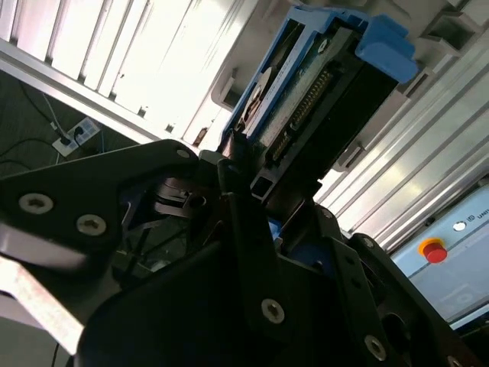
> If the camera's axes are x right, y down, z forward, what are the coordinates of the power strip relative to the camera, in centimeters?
-64.7, -22.3, 127.9
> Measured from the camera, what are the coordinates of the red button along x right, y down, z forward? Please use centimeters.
27.9, 10.2, 43.5
